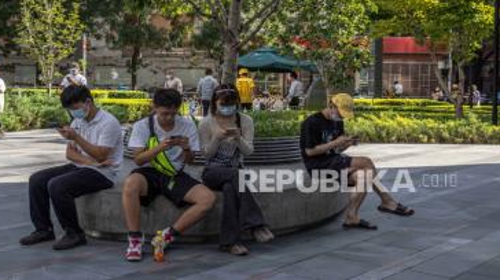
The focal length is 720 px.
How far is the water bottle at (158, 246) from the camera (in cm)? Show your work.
Edge pixels: (157, 230), (161, 261)
Physical span ≈ 26.6 cm
Span in pixels = √((161 − 157)² + (261 − 230)²) = 31 px
Depth = focal length × physical span / span in pixels = 720 × 26.6 / 31 = 617.8 cm
